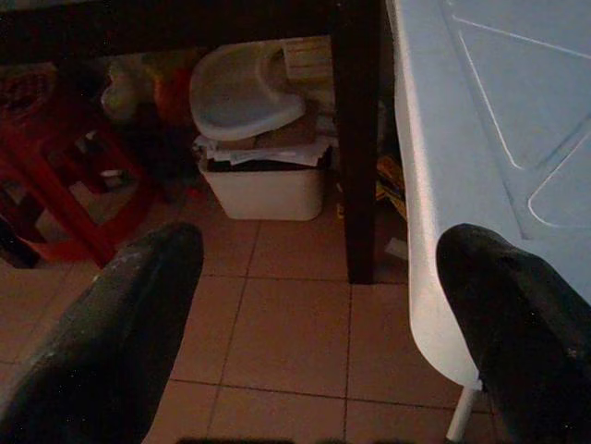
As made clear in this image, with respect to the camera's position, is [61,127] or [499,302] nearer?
[499,302]

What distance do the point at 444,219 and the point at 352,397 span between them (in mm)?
732

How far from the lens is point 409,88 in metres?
0.203

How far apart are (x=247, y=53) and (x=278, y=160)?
0.438m

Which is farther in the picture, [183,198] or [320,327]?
[183,198]

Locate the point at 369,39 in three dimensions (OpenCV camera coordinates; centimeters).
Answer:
(8.6, -21.6, 44.6)

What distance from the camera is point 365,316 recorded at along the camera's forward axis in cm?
87.5

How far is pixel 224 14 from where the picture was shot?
42.3 cm

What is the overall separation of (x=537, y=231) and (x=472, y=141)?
5.4 centimetres

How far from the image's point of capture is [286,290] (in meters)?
0.942

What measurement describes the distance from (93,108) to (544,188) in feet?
3.416

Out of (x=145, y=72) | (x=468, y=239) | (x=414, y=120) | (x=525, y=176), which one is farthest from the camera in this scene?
(x=145, y=72)

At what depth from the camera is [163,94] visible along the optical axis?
1.116 m

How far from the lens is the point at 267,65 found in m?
1.054

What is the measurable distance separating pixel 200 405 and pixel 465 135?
2.676ft

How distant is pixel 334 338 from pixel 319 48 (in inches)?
27.88

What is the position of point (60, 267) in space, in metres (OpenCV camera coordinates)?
(-0.702, 0.138, 1.107)

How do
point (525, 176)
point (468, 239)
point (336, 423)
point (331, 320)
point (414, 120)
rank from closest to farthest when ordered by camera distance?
point (468, 239)
point (525, 176)
point (414, 120)
point (336, 423)
point (331, 320)

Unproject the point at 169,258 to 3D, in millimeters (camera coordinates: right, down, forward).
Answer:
(-27, 8, 78)

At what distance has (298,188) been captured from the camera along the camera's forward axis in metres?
0.961

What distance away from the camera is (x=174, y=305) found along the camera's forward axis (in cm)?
7.8

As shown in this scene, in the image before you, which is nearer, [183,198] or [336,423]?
[336,423]

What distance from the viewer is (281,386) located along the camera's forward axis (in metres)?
0.807
